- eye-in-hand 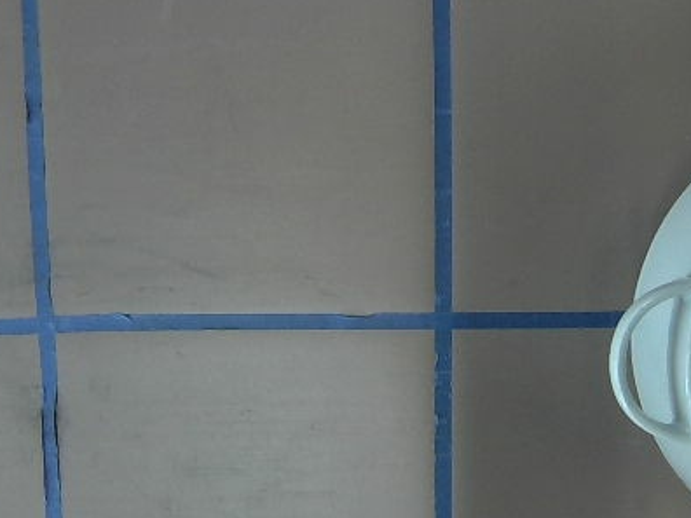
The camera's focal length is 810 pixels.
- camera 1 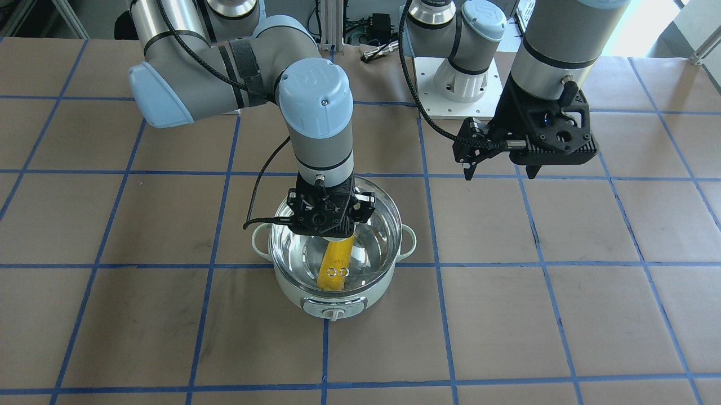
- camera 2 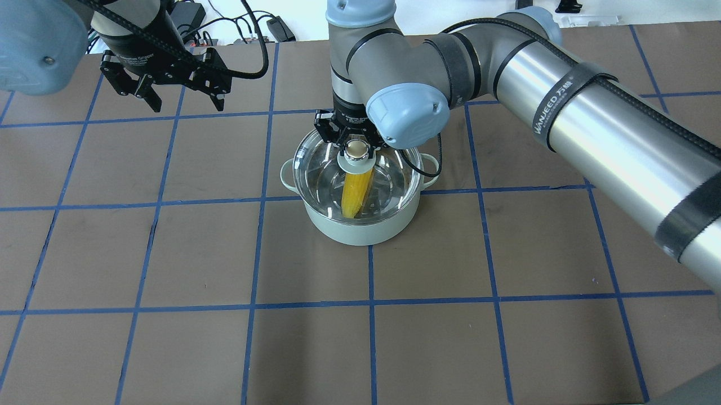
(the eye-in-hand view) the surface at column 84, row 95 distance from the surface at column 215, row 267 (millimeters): 127
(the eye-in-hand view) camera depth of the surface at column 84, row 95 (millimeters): 482
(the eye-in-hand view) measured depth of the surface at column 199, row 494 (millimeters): 493
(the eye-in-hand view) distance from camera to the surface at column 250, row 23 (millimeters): 470
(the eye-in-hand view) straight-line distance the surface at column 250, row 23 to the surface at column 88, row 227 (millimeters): 154
